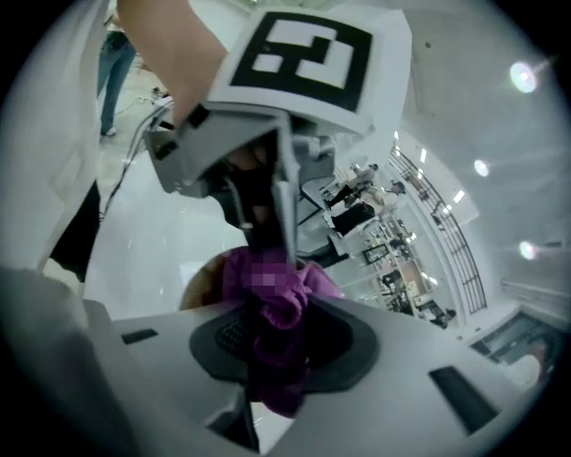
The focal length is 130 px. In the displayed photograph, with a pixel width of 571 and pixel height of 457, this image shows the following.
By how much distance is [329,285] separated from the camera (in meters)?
0.089

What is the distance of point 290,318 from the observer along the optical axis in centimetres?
6.8

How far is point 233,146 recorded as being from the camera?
0.202 feet

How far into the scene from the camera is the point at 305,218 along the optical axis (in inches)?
50.85

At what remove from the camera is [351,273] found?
6.348ft

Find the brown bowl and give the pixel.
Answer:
[197, 286]

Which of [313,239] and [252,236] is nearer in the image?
[252,236]

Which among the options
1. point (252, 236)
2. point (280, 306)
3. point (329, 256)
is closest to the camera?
point (280, 306)

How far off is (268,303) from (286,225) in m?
0.052

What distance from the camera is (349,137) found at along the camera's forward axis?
2.016 m

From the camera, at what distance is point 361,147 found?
2.296 meters

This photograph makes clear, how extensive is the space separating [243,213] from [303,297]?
70 millimetres

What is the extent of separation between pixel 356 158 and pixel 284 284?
3.256 meters

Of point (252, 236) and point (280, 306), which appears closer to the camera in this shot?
point (280, 306)

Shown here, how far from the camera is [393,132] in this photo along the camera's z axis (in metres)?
2.129

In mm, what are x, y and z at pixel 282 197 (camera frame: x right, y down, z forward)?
(-2, -17, 82)

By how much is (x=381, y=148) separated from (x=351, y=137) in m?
1.091

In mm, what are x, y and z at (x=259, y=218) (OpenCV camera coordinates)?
(-20, -6, 97)
